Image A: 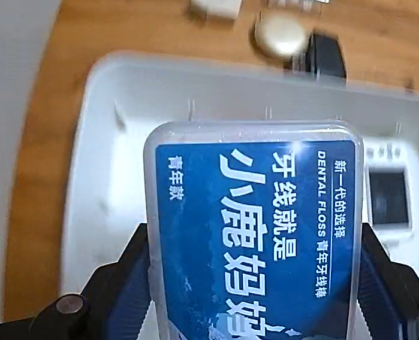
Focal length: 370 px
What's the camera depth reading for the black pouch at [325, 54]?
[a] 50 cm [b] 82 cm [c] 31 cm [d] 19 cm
c
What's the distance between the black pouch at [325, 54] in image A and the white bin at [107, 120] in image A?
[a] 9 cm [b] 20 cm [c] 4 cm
b
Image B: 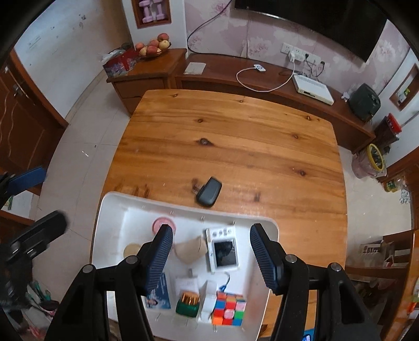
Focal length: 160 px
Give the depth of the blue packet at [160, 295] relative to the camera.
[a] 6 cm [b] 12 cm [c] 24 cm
c
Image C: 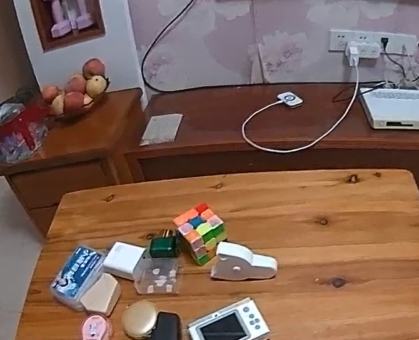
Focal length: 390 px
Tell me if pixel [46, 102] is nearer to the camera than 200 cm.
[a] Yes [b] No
a
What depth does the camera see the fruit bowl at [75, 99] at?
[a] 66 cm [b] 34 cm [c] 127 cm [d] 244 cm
c
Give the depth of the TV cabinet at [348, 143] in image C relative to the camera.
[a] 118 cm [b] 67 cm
a
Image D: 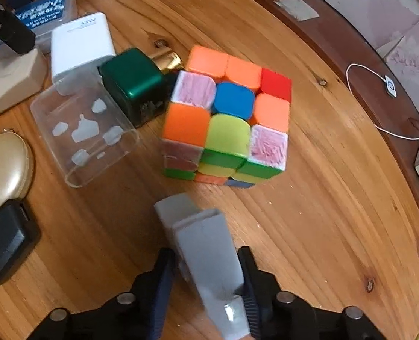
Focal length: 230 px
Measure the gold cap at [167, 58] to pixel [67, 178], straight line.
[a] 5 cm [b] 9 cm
b
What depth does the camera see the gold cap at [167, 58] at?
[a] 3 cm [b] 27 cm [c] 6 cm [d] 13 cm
d
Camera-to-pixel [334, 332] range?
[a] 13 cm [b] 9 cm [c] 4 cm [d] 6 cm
d
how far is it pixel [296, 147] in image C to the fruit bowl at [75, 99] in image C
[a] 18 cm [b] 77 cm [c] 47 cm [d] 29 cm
b
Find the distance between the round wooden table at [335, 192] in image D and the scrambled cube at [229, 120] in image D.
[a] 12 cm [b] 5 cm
a
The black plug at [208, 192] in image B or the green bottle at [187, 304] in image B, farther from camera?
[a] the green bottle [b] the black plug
b
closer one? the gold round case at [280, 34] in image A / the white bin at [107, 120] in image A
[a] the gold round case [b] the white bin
b
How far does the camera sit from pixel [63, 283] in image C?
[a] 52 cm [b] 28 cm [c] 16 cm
a
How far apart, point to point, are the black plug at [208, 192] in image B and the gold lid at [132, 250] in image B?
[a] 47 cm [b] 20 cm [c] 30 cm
b
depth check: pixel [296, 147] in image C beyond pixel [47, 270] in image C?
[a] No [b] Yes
b
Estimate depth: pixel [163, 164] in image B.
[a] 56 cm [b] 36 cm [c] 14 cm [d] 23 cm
b
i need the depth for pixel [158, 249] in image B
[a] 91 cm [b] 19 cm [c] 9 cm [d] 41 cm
c
